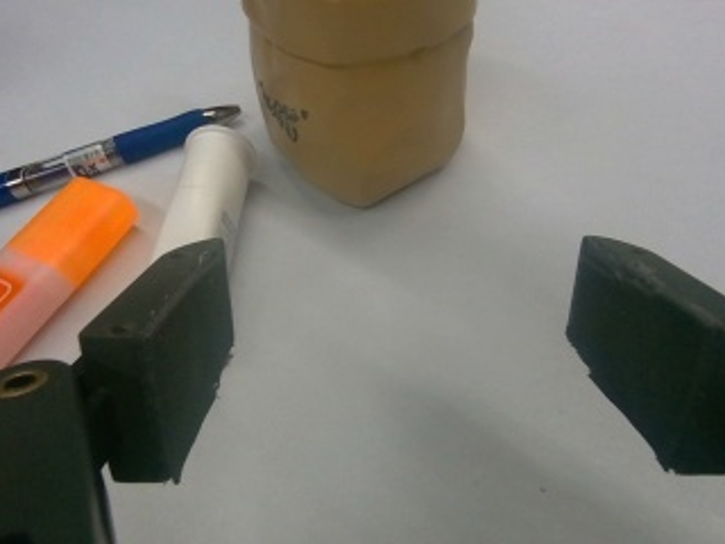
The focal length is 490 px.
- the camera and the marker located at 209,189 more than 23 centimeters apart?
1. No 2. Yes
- 1
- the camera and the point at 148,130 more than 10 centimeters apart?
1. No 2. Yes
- 2
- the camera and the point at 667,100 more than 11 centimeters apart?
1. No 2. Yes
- 2
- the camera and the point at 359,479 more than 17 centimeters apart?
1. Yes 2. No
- 2
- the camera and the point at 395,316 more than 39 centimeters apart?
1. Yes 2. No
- 2
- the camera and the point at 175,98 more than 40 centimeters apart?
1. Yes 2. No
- 2
